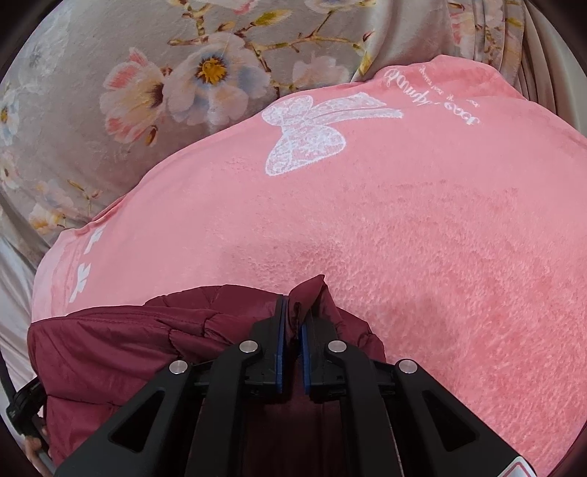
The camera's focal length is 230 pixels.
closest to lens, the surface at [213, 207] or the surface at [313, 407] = The surface at [313, 407]
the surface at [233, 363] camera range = 6.8 centimeters
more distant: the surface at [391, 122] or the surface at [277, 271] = The surface at [391, 122]
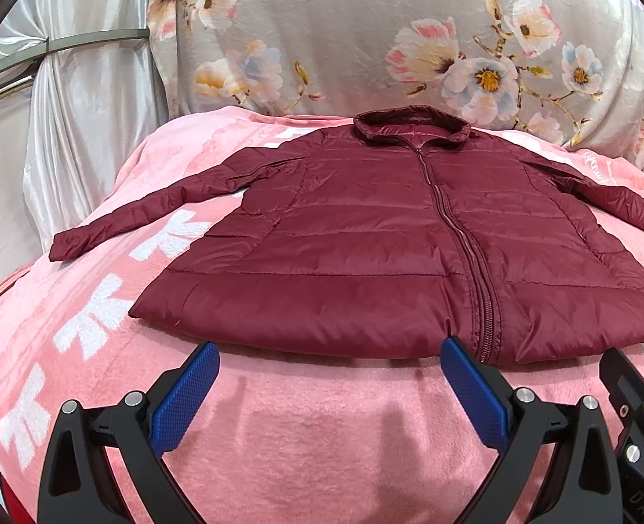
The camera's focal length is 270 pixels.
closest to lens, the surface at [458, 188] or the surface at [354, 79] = The surface at [458, 188]
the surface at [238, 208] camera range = 33.8 centimeters
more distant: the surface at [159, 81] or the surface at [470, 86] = The surface at [159, 81]
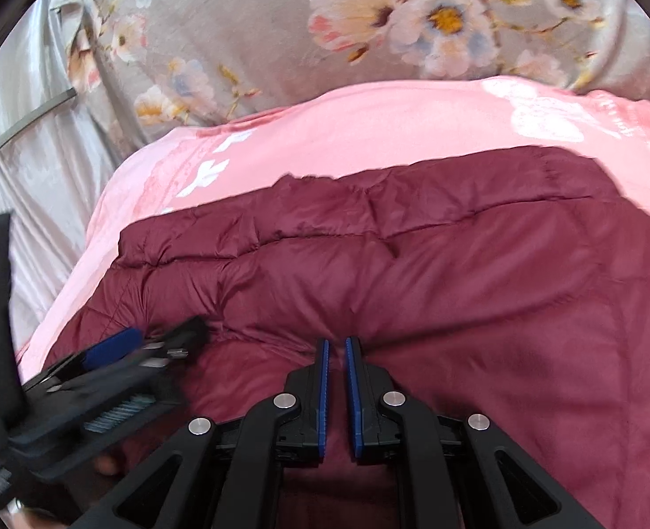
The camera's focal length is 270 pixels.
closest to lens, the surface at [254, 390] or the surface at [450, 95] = The surface at [254, 390]
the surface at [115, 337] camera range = 16.2 centimeters
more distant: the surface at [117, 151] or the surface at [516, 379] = The surface at [117, 151]
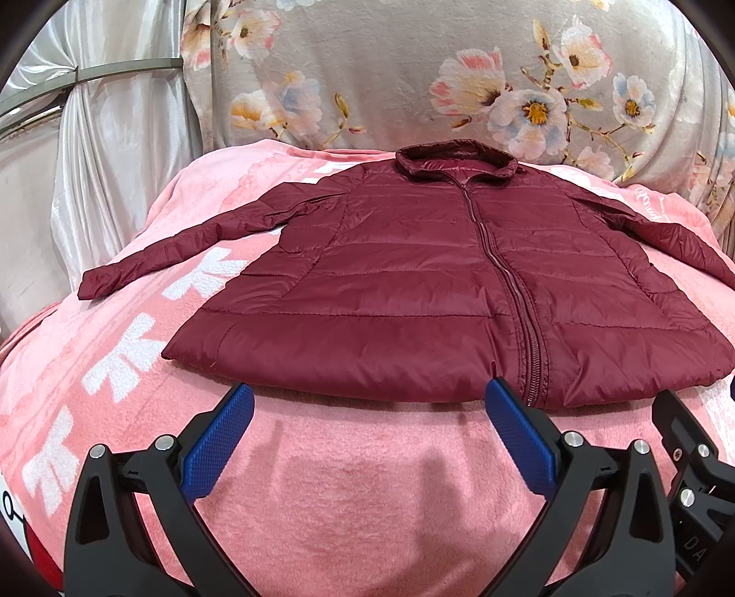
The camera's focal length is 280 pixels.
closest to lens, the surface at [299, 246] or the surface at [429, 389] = The surface at [429, 389]
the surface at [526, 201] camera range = 36.1 centimeters
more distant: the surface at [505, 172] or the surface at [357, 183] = The surface at [357, 183]
